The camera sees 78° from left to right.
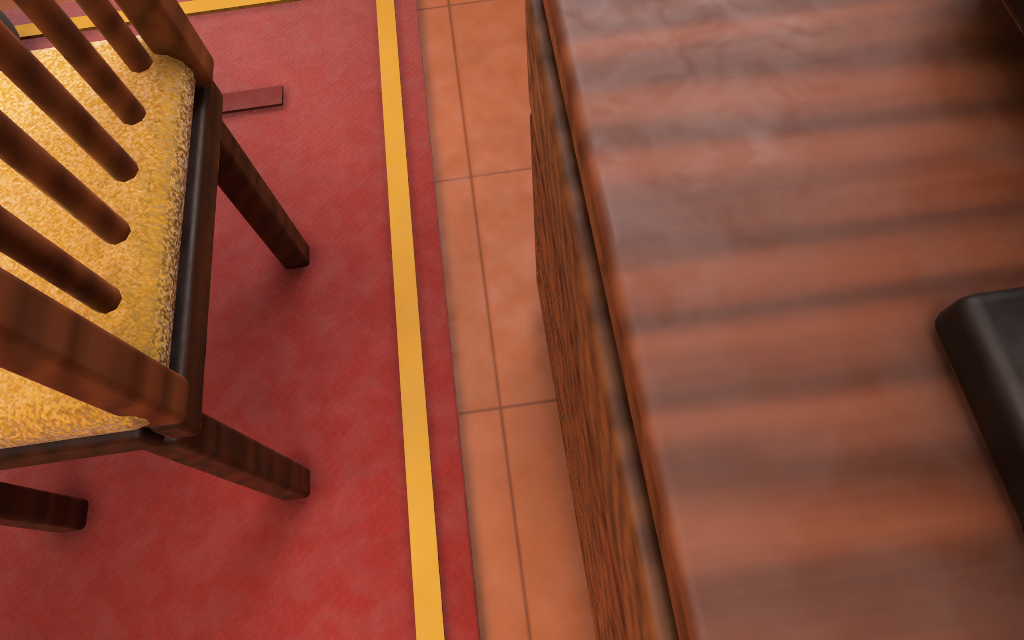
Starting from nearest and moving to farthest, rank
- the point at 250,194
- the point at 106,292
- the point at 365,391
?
1. the point at 106,292
2. the point at 250,194
3. the point at 365,391

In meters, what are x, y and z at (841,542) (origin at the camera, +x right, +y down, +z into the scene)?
(0.136, 0.092, 0.262)

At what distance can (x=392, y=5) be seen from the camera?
142.5cm

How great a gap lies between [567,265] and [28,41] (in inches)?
64.18

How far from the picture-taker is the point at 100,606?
3.144 feet

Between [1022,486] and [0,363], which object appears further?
[0,363]

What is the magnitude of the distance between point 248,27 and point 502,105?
0.623 metres

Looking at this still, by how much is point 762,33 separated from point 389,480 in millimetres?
838

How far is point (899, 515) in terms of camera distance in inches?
10.44

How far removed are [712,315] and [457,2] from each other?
4.516 feet

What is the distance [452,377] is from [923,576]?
861mm

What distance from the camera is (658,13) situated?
38.7 cm

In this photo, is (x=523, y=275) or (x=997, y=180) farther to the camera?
(x=523, y=275)

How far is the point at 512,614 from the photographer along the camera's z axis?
3.083ft

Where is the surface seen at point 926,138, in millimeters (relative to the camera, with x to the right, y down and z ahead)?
(222, -97, 340)

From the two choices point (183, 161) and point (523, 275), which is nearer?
point (183, 161)

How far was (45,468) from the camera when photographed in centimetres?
104.9

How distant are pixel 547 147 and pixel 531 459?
2.132 ft

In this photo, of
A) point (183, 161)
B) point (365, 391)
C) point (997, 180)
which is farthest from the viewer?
point (365, 391)

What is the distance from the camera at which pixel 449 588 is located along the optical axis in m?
0.942

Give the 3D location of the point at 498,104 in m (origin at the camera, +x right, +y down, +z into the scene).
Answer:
(-0.028, -0.451, 1.328)

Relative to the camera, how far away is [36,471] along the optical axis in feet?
3.437

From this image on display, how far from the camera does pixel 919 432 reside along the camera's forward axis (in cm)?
27.8
